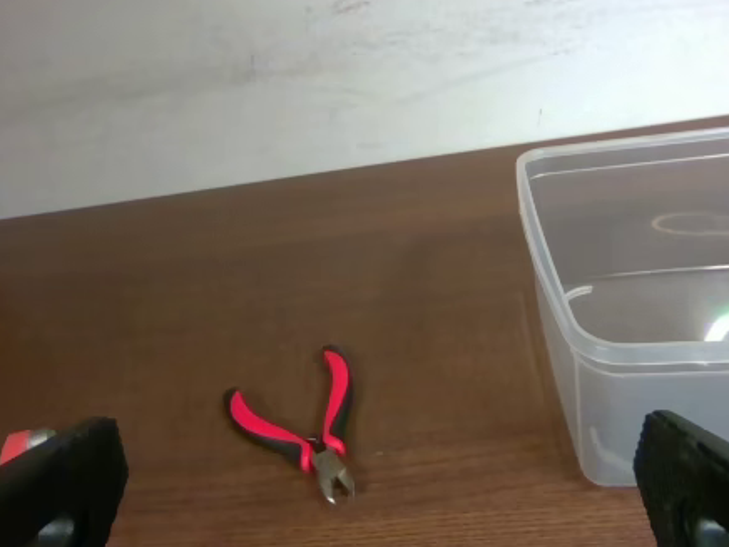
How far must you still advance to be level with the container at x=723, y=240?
10.2 inches.
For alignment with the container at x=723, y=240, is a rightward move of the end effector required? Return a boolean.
True
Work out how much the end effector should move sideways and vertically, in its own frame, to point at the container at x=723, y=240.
Right: 8.9 inches; down: 3.2 inches.
